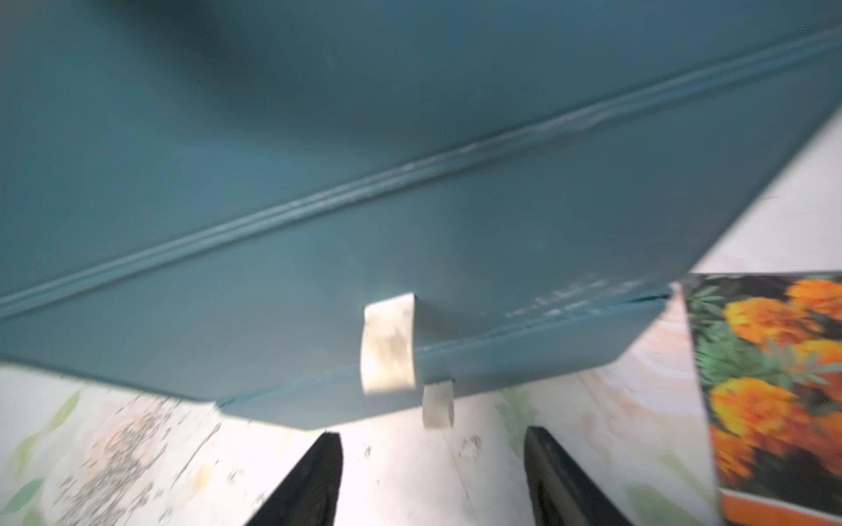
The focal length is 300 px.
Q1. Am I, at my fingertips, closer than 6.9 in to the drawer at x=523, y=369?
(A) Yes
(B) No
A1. A

